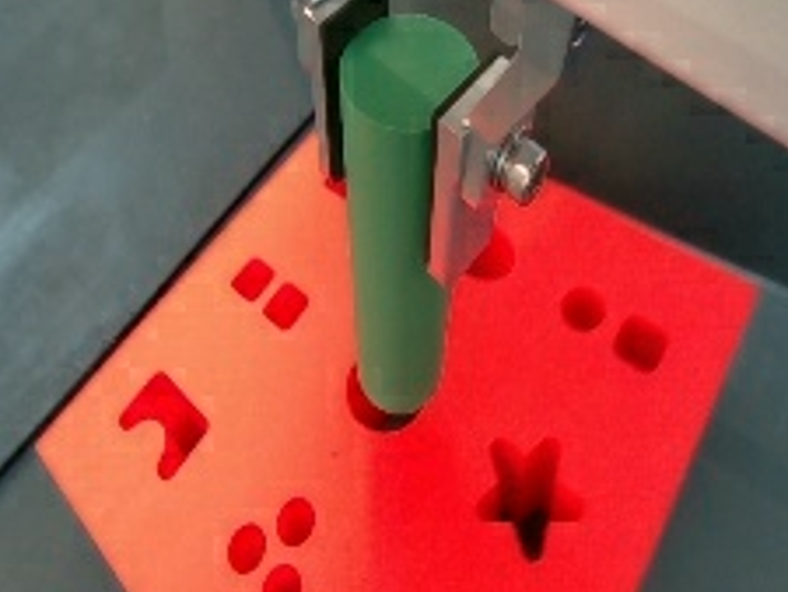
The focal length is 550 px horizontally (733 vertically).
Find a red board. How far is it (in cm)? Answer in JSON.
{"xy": [302, 565], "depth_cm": 19.8}
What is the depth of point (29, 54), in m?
0.331
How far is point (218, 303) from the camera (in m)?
0.266
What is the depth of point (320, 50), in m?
0.122
